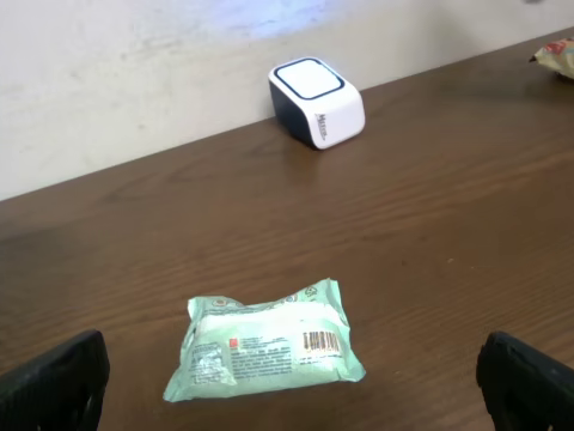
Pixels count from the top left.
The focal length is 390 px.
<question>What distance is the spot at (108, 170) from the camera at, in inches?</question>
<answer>Approximately 21.9 inches.</answer>
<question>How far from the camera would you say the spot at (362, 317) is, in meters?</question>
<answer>Approximately 0.288 meters.</answer>
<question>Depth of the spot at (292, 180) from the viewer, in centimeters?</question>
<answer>Approximately 45.9 centimeters.</answer>
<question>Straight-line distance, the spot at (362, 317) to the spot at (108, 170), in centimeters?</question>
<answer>Approximately 43.5 centimeters.</answer>
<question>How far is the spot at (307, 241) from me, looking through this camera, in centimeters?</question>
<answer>Approximately 36.7 centimeters.</answer>
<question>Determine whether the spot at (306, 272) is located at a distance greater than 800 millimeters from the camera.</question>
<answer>No.</answer>
